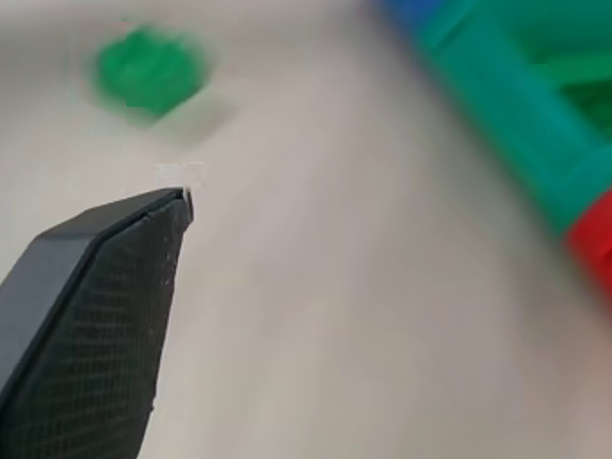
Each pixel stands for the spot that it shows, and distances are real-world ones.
The point at (443,31) lies at a distance from the point at (303,331) of about 14 centimetres.
The point at (443,31) lies at roughly 28 centimetres from the camera.
The point at (303,331) sits 22 centimetres from the camera.
The depth of the point at (123,321) is 8 centimetres.
The distance between the camera and the point at (538,290) comes out to 23 centimetres.
Seen from the camera, the point at (609,271) lies at a depth of 20 centimetres.
